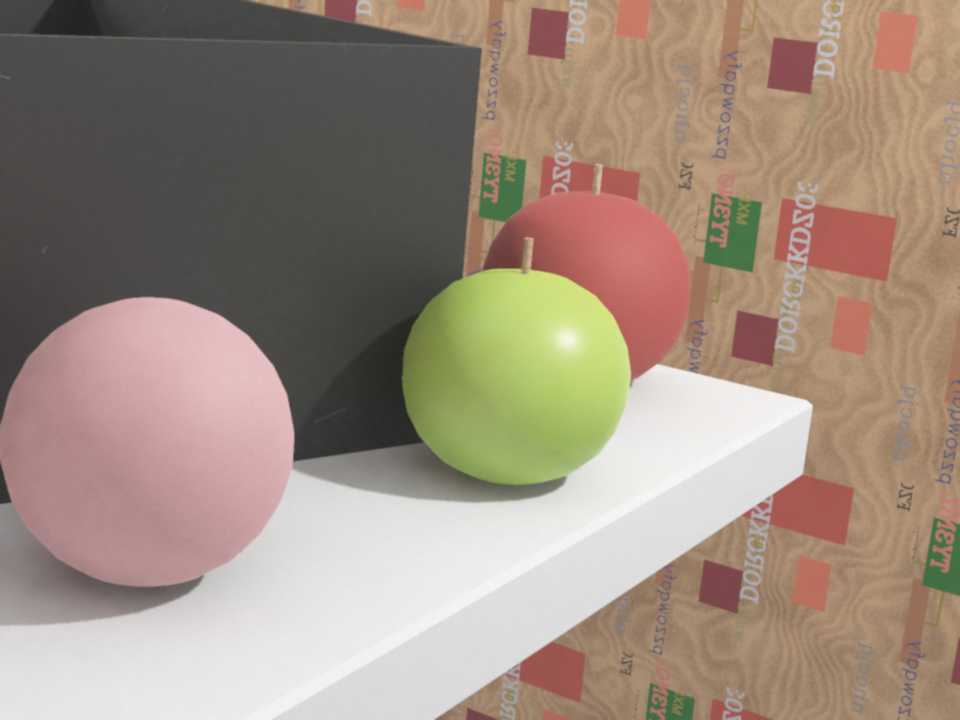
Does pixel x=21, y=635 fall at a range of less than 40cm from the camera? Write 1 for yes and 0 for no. 1
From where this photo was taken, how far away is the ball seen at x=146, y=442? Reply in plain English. Its depth is about 33.8cm.
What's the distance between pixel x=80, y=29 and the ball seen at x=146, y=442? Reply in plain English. Close to 40.3cm.
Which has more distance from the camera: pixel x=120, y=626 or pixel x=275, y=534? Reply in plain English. Pixel x=275, y=534 is further away.
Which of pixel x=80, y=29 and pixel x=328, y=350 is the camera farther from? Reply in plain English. Pixel x=80, y=29 lies farther out.
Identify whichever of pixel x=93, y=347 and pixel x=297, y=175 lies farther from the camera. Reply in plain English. pixel x=297, y=175
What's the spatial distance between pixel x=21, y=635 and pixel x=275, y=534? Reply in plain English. ~8.2cm
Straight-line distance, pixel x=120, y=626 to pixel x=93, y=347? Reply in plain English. About 6.2cm.
